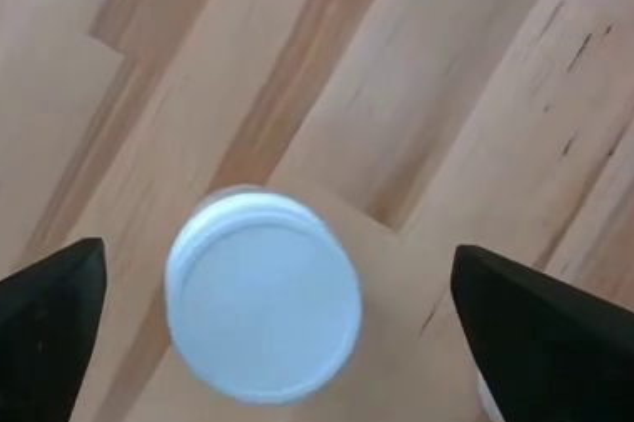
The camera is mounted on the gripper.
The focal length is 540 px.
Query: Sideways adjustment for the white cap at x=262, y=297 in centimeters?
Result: 0.6 cm to the left
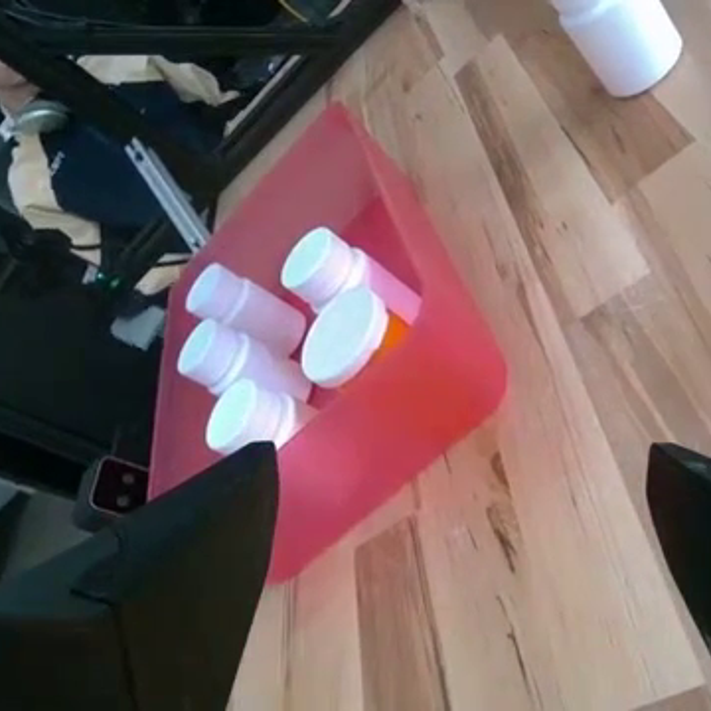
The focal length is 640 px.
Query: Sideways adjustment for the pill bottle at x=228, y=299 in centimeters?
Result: 12.6 cm to the left
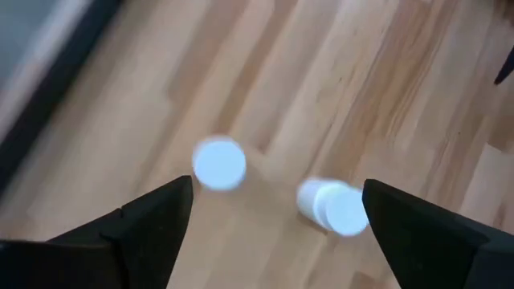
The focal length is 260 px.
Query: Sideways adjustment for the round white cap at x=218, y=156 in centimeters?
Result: 3.8 cm to the left
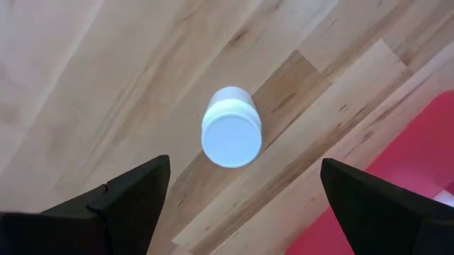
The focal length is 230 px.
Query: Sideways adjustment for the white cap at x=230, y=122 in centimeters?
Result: 0.9 cm to the left
